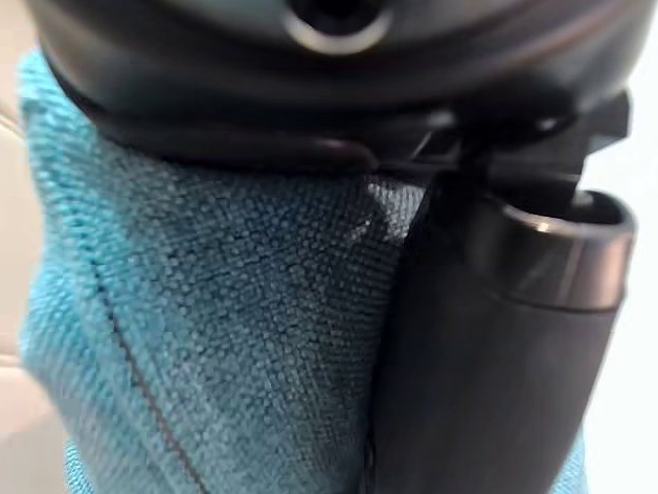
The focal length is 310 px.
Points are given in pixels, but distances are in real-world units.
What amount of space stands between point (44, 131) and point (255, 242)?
0.038 m

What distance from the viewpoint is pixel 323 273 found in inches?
2.41

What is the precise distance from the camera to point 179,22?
0.041m

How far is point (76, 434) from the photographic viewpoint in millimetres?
63

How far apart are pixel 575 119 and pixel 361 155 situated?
0.120 feet

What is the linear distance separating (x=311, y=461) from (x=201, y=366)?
0.031 metres

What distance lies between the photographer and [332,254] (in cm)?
6.1

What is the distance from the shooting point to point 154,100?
5.1 centimetres

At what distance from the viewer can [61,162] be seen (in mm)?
55

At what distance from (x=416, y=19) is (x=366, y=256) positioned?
3.8 cm

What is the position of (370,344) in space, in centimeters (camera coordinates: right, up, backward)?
(0.9, -2.1, -6.4)

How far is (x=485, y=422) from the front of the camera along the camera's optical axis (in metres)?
0.053

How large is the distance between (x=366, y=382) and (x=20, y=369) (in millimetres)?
307

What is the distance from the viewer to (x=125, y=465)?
63 millimetres

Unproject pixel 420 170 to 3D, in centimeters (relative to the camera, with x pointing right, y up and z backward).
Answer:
(1.8, 1.5, -6.1)

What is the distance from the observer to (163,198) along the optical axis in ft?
0.194

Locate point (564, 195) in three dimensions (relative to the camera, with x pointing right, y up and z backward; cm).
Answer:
(4.3, 0.9, -5.5)

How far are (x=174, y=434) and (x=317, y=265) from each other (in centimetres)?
4.4
